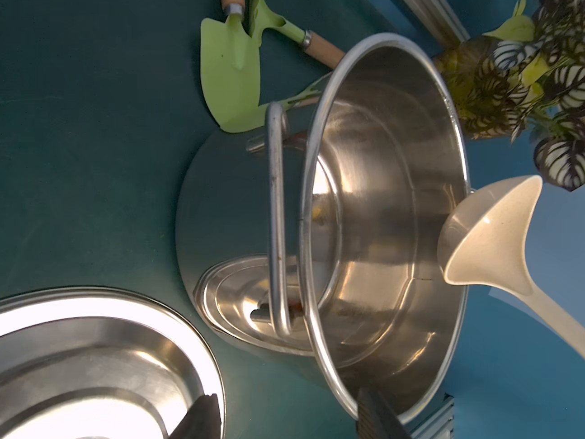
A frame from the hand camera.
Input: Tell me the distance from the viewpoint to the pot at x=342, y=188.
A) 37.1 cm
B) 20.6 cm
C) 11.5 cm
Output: A
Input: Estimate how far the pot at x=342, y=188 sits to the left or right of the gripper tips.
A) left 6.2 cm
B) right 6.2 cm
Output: B
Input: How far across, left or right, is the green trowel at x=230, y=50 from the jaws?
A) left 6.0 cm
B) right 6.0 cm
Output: A
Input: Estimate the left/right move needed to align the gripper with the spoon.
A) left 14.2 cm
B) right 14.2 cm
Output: B
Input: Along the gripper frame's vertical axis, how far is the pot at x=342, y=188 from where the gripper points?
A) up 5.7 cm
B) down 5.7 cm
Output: B
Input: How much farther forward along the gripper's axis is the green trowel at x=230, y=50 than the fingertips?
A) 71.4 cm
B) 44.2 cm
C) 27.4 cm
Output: C
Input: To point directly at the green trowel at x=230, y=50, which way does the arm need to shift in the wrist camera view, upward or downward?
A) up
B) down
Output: A
